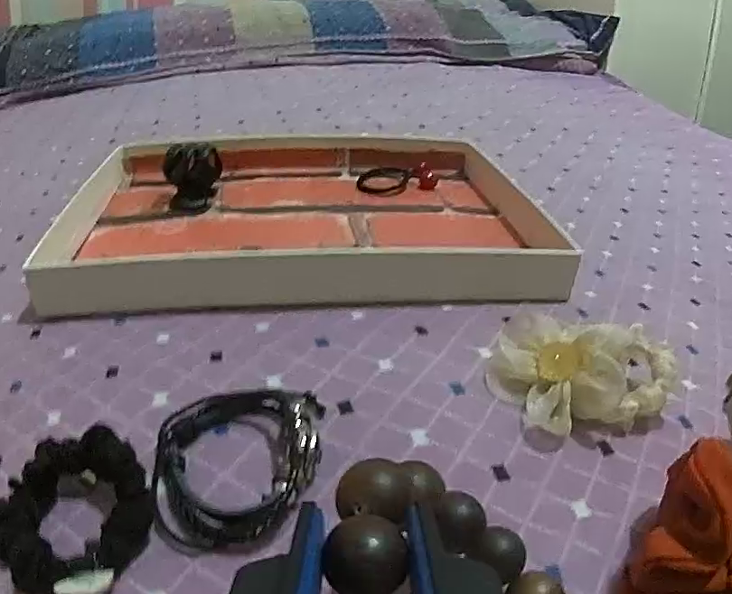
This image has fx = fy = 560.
Pixel (91,315) has a depth from the camera of 0.299 m.
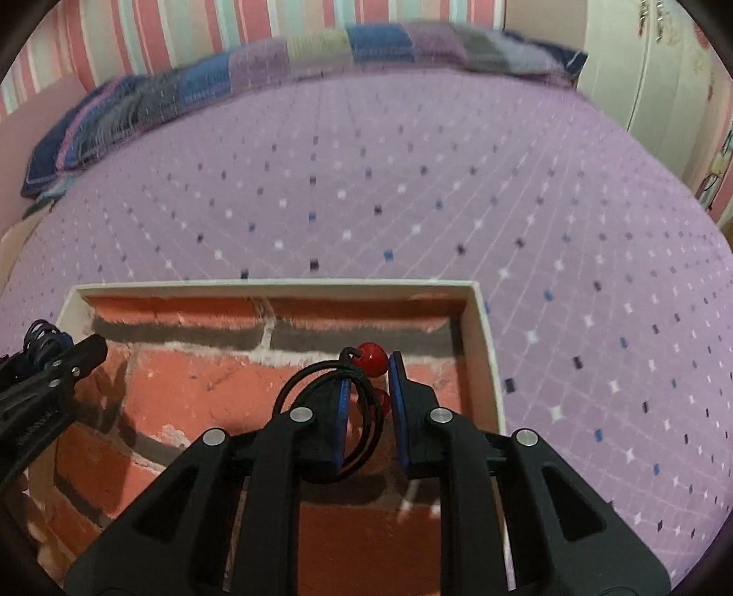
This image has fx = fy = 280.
Pixel (522,101) has a depth from the camera of 0.437 m.
